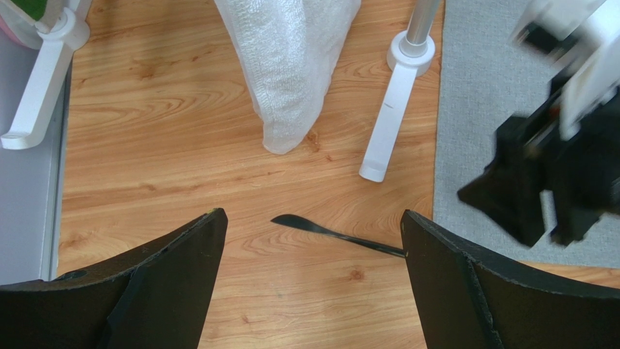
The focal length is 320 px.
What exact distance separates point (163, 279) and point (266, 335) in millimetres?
291

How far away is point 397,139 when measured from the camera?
396 millimetres

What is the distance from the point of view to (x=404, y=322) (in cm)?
33.6

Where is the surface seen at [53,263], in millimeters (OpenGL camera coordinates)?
(-341, -118, -419)

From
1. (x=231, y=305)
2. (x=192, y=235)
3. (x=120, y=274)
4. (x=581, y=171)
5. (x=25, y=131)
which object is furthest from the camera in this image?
(x=25, y=131)

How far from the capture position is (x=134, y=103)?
0.432 m

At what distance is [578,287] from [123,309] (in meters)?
0.098

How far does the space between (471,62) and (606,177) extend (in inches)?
11.83

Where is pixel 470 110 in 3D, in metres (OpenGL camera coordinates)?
(0.207, 0.083, -0.401)

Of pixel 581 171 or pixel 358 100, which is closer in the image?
pixel 581 171

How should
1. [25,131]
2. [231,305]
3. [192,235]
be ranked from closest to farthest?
[192,235] < [231,305] < [25,131]

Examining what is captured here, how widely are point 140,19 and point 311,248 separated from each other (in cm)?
42.2

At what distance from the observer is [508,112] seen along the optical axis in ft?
1.305

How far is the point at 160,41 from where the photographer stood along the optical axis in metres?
0.460

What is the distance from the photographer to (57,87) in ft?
1.439

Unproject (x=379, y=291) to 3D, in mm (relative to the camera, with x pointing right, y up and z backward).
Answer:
(77, -130, -346)

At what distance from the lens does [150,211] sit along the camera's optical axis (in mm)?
388

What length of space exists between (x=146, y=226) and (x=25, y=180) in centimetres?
19.3

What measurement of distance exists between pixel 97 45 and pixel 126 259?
19.87 inches

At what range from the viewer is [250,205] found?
38.2cm

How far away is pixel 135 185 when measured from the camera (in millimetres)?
399

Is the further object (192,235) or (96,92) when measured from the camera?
(96,92)

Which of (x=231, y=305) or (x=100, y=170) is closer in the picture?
(x=231, y=305)
